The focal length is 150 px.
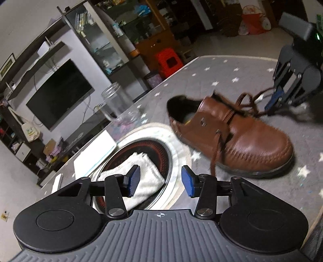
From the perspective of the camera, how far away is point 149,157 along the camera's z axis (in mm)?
339

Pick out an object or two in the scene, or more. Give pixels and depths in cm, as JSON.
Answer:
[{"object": "table", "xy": [249, 80], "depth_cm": 34.4}, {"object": "folded white cloth", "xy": [149, 181], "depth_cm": 26.6}, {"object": "brown leather shoe", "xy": [232, 137], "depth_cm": 19.0}]

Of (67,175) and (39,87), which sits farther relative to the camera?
(39,87)

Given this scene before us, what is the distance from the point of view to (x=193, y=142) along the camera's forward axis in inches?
9.59

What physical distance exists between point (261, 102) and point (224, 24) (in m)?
3.787

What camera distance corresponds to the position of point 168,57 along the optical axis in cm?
212.8

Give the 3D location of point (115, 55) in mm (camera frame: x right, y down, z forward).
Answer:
(-595, -1026, 1716)

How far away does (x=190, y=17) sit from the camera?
327.6 centimetres

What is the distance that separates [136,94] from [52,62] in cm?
143.9

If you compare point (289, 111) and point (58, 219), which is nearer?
point (58, 219)

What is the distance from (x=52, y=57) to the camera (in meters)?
1.528

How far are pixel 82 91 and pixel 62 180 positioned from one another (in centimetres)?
185.6

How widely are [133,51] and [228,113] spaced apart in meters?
2.239

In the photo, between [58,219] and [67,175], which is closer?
[58,219]

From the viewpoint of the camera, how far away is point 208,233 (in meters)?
0.048

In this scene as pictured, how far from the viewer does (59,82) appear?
171.8cm

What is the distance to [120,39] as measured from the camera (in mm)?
1844

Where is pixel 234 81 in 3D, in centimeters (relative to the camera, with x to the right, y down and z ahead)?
(20.8, -15.0, 37.4)
